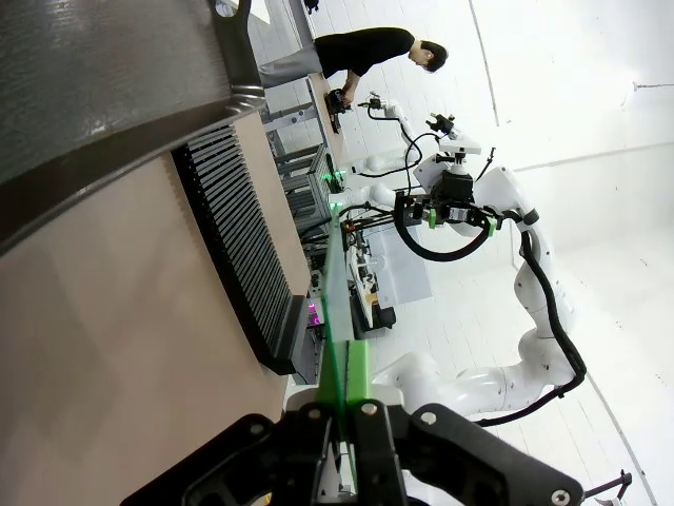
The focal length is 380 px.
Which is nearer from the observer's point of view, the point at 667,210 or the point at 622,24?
the point at 622,24

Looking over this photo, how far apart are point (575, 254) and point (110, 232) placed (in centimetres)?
517.7

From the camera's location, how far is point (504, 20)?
323.6cm

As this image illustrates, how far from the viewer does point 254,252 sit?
21.46 inches

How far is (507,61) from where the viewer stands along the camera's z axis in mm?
3446

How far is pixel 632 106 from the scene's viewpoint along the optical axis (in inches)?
137.44

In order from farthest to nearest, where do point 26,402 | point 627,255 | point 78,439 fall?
point 627,255 → point 78,439 → point 26,402

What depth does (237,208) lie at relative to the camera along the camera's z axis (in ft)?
1.696

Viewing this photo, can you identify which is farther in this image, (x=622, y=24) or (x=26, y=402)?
(x=622, y=24)

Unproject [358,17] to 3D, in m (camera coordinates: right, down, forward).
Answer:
(0.217, -2.432, 3.326)

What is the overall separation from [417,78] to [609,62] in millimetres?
2468

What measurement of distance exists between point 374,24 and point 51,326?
400.9 centimetres

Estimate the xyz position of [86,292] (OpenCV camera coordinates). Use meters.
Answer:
(-0.186, 0.025, 0.241)

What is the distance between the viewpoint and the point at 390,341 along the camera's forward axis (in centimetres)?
395.8

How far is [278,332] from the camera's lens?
1.866ft

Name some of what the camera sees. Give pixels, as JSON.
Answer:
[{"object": "PCB", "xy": [335, 300]}]

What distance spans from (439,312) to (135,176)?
4101mm

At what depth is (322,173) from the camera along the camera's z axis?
2445 mm
